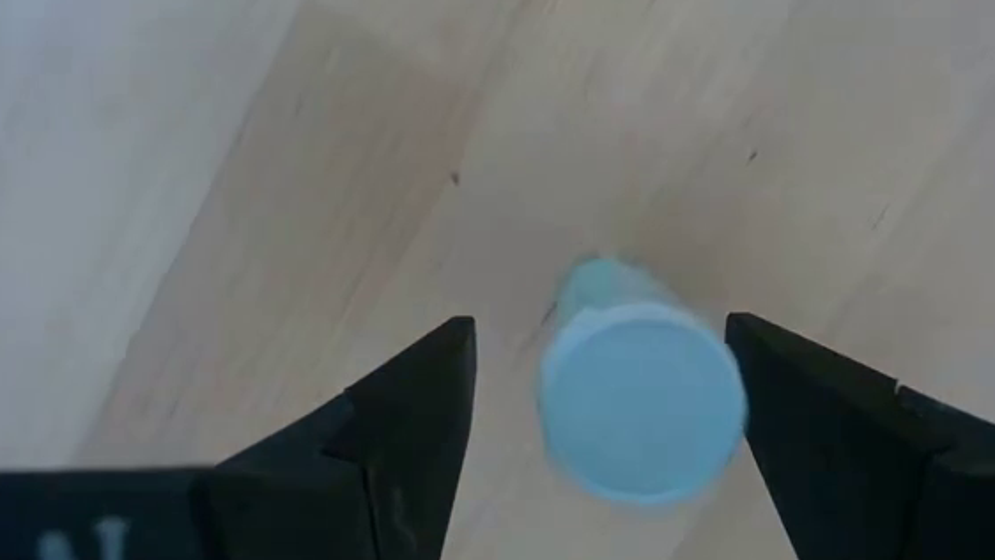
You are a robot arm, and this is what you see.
Prompt: What distance separates the pale bluish-green cap from the camera? Report lengths in metres.
Response: 0.072 m

